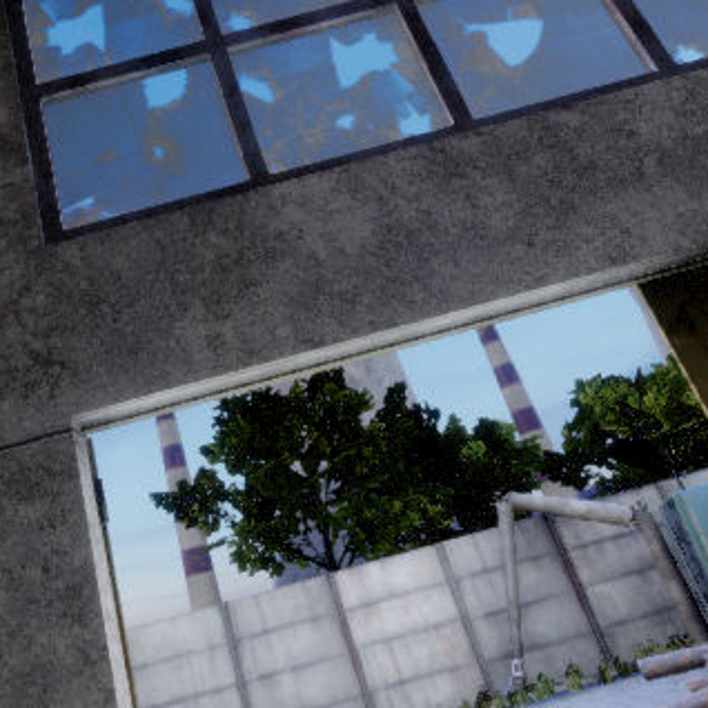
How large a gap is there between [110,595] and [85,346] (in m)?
1.09

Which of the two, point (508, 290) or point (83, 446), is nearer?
point (83, 446)

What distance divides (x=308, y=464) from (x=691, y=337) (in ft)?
62.6

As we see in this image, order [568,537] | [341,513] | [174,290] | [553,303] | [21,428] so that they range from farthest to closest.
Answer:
1. [341,513]
2. [568,537]
3. [553,303]
4. [174,290]
5. [21,428]

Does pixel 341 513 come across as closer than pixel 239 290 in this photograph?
No

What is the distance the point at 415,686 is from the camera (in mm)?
18493

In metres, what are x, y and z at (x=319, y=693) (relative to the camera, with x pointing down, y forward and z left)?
(8.23, 18.25, 1.03)

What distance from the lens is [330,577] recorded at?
63.0 ft

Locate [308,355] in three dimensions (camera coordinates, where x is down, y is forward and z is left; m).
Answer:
(0.00, 3.28, 0.23)

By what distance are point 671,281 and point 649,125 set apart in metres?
0.78

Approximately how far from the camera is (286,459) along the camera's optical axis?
879 inches

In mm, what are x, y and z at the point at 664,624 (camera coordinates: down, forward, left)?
(6401, 19458, -7170)

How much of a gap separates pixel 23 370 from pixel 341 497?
18.8 meters

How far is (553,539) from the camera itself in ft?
65.4

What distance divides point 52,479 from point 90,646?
68cm

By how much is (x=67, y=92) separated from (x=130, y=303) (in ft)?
4.73

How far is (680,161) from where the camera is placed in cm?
370

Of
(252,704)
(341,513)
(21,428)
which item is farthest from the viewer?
(341,513)

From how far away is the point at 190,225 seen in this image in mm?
3398

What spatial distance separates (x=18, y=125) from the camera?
3.53m

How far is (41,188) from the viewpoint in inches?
137

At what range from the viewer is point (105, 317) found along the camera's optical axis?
320 centimetres

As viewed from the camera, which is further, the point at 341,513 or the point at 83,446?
the point at 341,513
